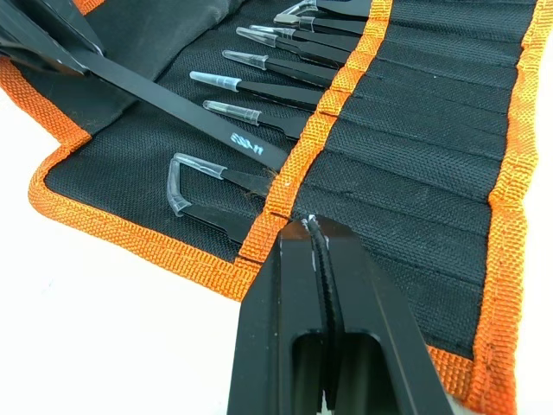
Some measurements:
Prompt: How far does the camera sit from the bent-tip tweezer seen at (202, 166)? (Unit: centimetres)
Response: 12.8 centimetres.

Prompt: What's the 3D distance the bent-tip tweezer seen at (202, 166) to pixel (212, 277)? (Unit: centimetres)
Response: 4.4 centimetres.

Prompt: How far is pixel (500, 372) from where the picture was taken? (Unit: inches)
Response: 3.2 inches.

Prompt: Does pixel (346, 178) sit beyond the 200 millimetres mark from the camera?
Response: Nope.

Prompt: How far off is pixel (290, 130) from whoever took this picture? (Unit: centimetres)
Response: 13.1 centimetres.

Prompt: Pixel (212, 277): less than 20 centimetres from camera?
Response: Yep.

